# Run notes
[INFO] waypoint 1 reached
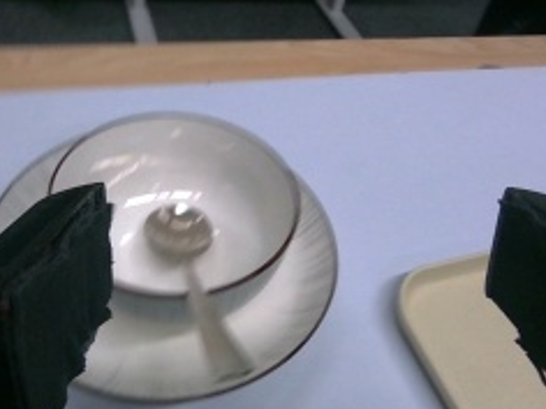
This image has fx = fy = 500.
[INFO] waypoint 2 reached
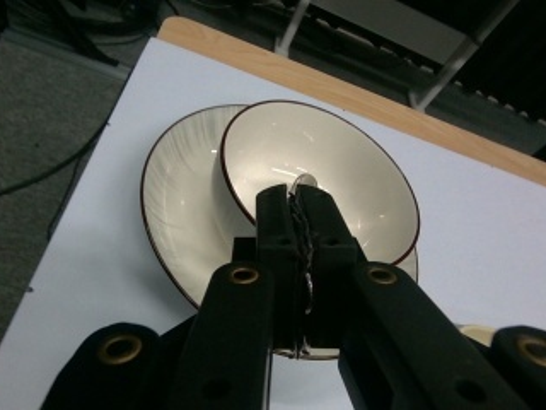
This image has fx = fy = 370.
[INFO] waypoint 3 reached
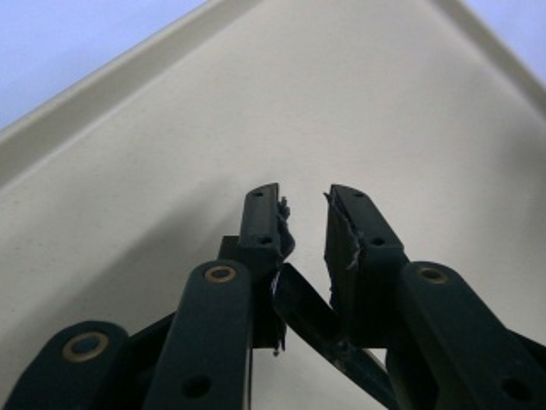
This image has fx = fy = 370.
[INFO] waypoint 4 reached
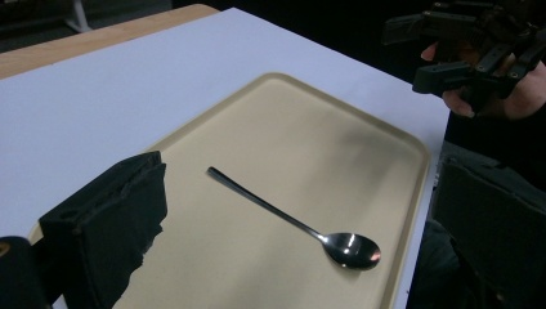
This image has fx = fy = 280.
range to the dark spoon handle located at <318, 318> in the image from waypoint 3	8 cm.
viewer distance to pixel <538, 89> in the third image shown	24 cm.
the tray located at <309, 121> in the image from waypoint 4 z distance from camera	39 cm.
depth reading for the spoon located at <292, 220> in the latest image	27 cm.
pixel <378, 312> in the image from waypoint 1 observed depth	29 cm.
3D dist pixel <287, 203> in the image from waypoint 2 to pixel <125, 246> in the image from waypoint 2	13 cm.
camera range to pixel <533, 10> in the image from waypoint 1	141 cm.
